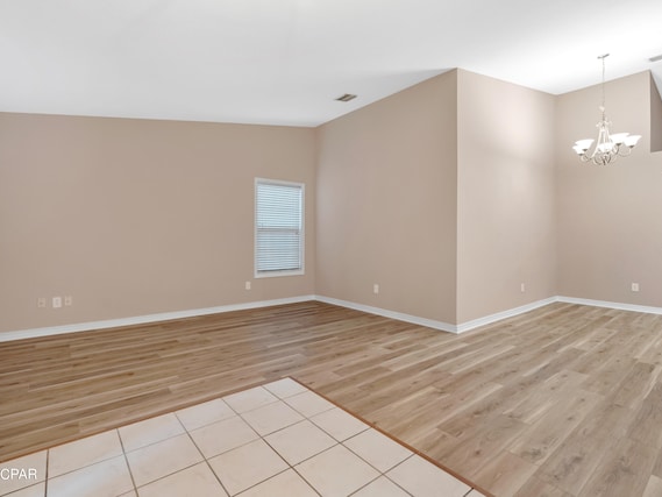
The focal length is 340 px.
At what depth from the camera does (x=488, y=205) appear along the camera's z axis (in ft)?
14.6

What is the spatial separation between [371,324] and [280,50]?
328 centimetres

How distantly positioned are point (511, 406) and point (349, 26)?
320 cm

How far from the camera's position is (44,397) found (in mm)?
2518

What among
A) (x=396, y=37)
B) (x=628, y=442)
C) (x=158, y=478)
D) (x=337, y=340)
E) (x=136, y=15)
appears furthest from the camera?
(x=337, y=340)

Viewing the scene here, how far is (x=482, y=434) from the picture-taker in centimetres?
203

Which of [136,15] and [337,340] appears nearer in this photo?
[136,15]

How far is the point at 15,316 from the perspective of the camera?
3910mm

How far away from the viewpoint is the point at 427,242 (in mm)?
4375

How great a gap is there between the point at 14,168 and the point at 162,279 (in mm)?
2058

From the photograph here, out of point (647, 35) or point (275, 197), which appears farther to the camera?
point (275, 197)

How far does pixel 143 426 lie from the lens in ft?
6.90

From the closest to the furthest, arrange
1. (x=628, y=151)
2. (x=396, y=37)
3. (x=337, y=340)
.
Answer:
(x=396, y=37), (x=337, y=340), (x=628, y=151)

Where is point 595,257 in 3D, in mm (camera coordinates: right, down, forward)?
(4062, 143, 5373)

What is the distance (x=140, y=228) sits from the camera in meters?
4.60

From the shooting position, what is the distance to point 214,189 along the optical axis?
5141mm

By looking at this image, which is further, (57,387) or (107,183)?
(107,183)

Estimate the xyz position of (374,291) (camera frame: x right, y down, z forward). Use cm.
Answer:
(64, 64, 514)

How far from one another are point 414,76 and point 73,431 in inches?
180

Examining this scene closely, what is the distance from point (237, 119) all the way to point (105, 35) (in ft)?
8.06

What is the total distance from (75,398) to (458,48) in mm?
4563

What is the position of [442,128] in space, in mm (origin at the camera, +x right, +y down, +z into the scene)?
(1339, -1439, 4162)

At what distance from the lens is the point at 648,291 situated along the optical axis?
4910 mm
